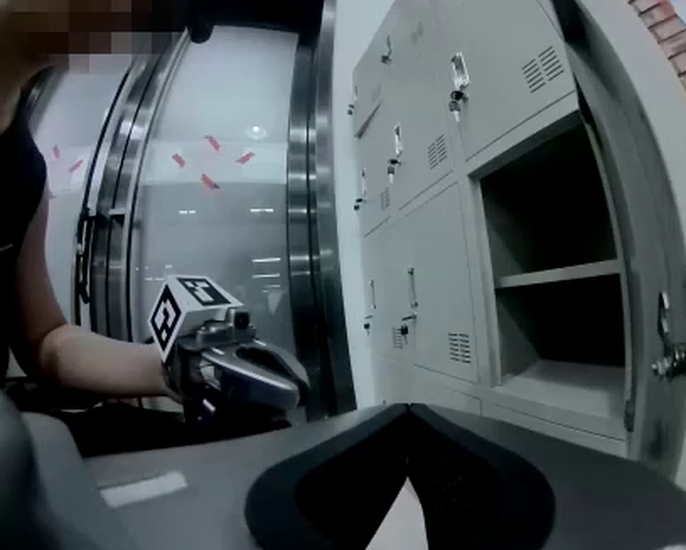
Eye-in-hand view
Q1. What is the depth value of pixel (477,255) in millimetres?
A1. Around 440 millimetres

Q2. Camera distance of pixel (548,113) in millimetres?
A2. Around 275 millimetres

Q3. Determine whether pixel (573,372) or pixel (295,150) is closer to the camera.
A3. Pixel (573,372)

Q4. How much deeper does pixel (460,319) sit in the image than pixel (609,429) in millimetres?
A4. Around 302 millimetres

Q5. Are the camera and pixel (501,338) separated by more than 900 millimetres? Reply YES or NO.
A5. NO

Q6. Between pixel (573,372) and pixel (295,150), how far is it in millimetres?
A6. Around 1346 millimetres

